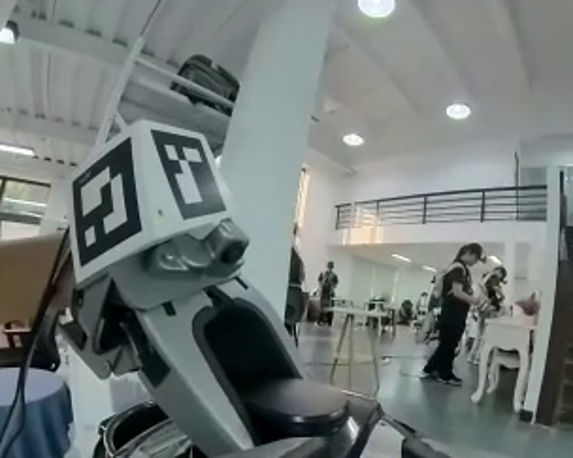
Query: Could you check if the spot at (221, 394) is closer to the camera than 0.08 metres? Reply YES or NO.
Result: NO
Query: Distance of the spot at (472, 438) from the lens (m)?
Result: 1.3
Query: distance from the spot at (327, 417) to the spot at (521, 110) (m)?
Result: 8.0
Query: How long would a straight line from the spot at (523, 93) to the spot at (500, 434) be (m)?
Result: 7.5
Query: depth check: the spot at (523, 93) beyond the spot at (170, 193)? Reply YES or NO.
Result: YES
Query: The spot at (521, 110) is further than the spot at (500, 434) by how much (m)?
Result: 4.1
